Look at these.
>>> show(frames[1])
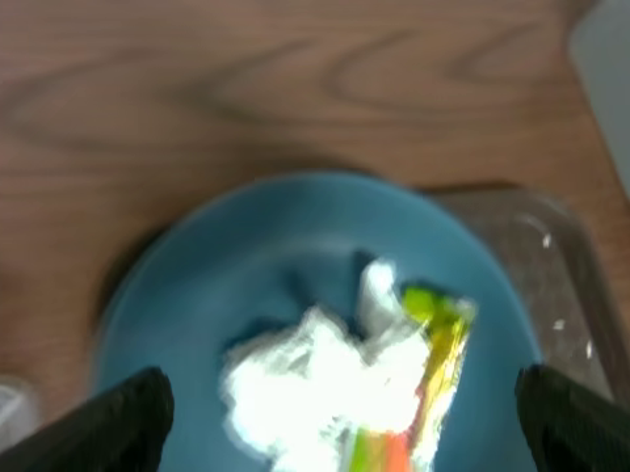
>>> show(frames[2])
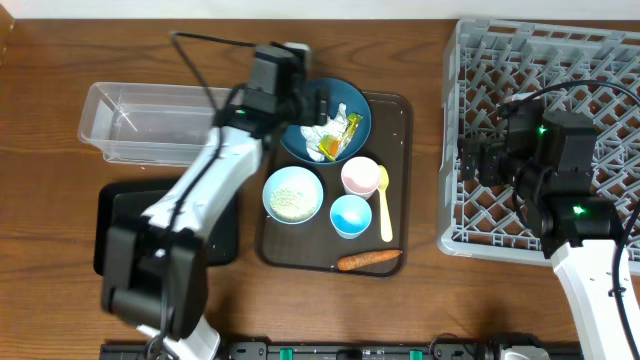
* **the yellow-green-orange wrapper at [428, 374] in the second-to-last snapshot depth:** 213 millimeters.
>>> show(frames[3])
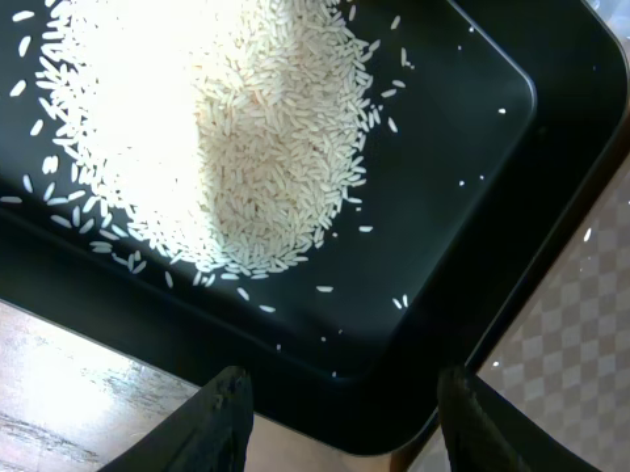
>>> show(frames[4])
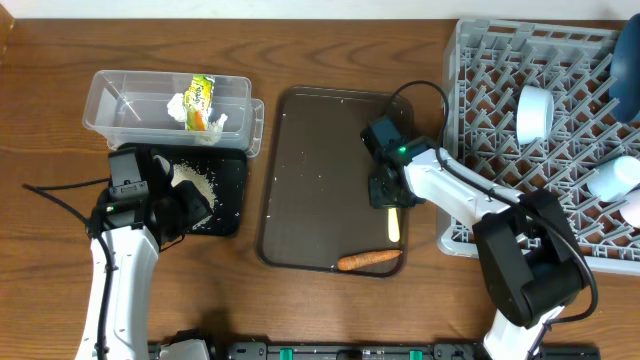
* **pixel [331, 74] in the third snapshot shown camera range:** 171 millimeters.
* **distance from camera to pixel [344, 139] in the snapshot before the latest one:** 177 millimeters.
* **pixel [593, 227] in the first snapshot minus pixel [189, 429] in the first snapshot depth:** 84 millimeters.
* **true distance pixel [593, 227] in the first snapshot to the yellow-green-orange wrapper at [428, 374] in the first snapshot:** 182 millimeters.
